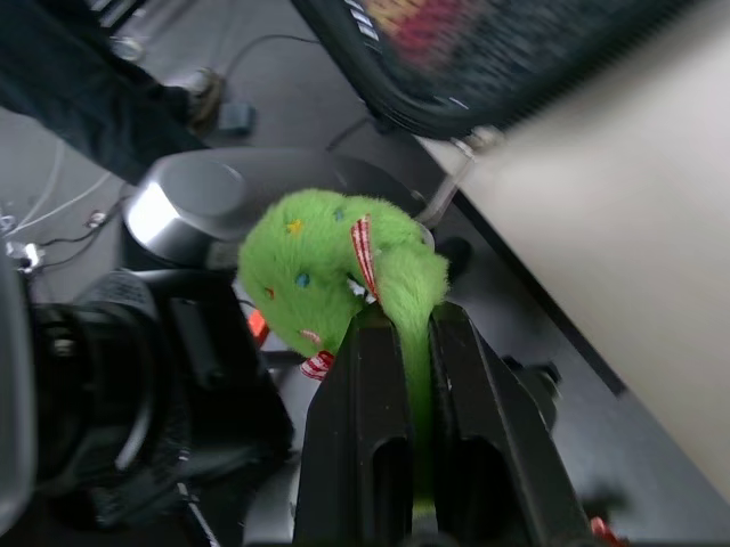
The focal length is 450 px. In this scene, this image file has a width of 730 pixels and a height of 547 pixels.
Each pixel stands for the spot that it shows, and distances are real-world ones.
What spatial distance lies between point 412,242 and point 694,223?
155 mm

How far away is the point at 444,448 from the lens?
64mm

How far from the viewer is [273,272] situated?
0.330 feet

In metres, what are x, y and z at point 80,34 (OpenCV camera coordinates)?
(-0.539, -0.462, 0.863)

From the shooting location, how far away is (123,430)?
13.8cm

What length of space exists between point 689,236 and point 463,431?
0.179 metres

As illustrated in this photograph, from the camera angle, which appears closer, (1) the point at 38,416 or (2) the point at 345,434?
(2) the point at 345,434

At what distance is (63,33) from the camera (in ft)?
2.732

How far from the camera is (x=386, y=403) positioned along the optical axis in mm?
63

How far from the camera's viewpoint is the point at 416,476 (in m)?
0.071

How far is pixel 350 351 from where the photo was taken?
0.238ft

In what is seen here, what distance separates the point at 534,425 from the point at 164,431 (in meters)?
0.124

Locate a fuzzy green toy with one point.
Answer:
(331, 274)

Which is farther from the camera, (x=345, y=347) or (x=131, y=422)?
(x=131, y=422)

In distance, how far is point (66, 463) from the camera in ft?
0.421

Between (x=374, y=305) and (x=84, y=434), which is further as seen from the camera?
(x=84, y=434)

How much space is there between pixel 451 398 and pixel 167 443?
0.117m

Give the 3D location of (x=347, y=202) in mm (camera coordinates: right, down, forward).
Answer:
(-3, -16, 106)
